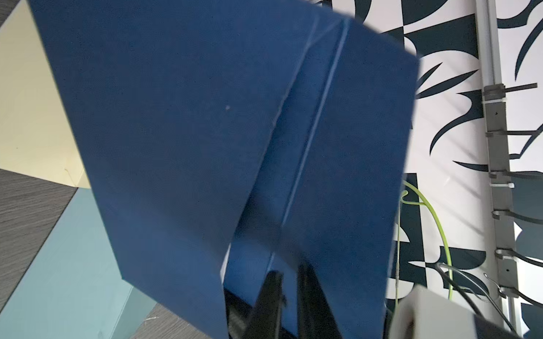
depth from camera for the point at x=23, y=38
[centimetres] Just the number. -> 25.4
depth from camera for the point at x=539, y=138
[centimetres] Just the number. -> 44.0
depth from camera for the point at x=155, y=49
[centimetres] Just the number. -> 7.3
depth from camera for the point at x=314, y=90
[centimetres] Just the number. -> 6.1
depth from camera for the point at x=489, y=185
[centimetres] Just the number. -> 49.5
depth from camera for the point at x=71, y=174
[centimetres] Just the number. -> 28.7
